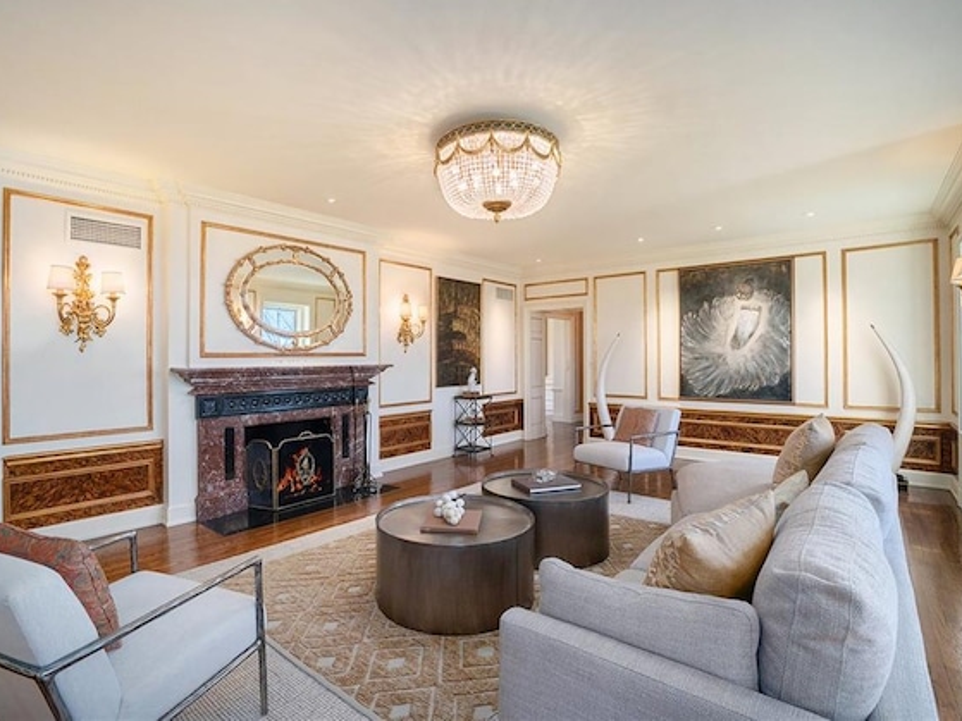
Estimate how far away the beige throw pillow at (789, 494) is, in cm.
188.3
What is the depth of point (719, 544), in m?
1.37
